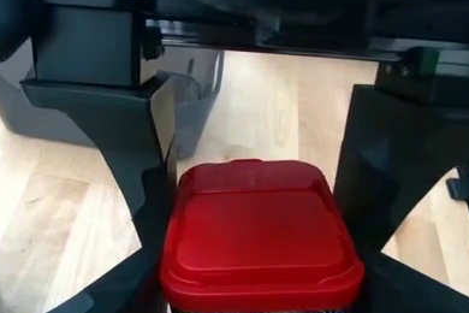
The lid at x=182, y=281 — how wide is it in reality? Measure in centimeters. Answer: about 4.3 centimeters
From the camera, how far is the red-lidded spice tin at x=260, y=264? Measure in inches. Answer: about 3.3 inches
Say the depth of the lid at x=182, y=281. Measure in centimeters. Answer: about 8.5 centimeters
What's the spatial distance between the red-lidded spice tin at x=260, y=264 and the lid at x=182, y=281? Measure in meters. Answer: about 0.017 meters
